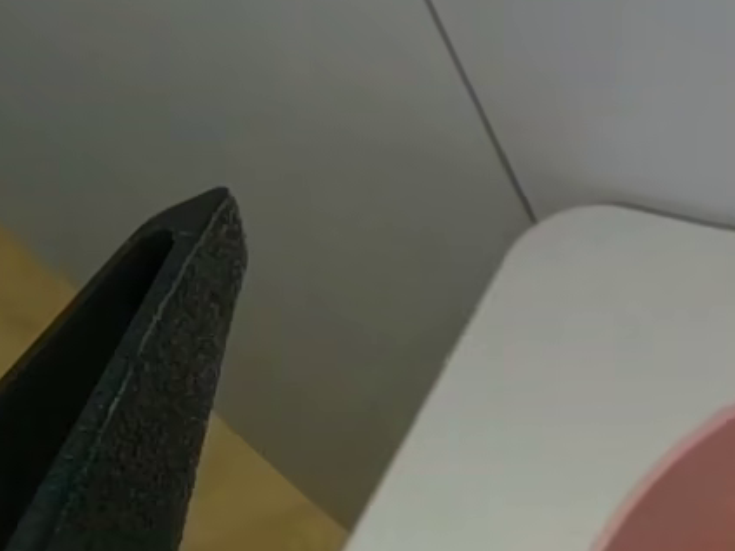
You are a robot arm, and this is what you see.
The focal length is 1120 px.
Camera distance of point [237, 506] (cm)?
=> 131.0
Camera distance of point [398, 470] (cm)?
=> 34.4
Camera distance of point [492, 398] (cm)?
=> 34.4
Camera distance of point [186, 268] (cm)?
=> 10.9
Camera distance of point [565, 185] (cm)?
=> 37.1
Camera distance of point [42, 195] (cm)?
=> 65.3
